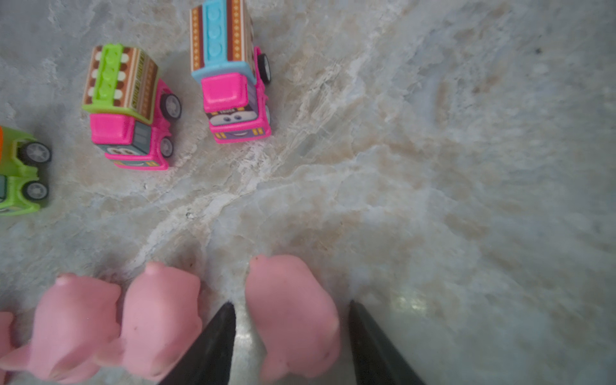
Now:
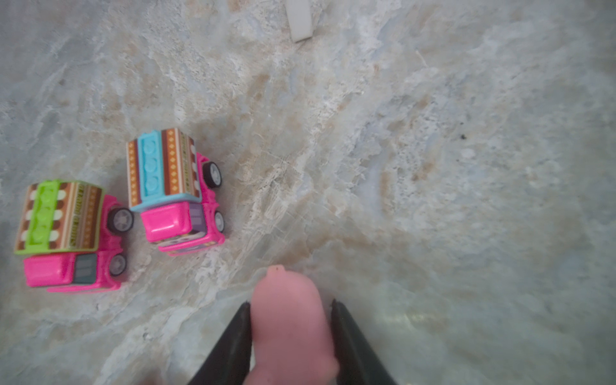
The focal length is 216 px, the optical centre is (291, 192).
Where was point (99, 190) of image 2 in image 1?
[156, 66]
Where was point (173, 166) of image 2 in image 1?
[237, 34]
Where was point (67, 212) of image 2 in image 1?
[130, 75]
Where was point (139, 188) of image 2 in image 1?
[202, 53]
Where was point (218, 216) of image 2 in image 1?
[267, 109]
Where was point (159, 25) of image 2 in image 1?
out of view
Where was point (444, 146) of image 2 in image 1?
[515, 59]
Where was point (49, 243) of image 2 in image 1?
[114, 101]
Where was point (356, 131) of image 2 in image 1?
[418, 37]
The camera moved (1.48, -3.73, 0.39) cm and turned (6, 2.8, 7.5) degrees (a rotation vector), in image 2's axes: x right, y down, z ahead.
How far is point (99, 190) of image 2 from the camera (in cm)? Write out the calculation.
Same point in image 1: (156, 66)
Lens distortion: small, but non-square pixels can throw off triangulation
Estimated depth ≈ 10.7 cm
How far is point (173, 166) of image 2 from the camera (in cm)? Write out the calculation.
Same point in image 1: (237, 34)
Lens distortion: small, but non-square pixels can throw off triangulation
Estimated depth ≈ 8.9 cm
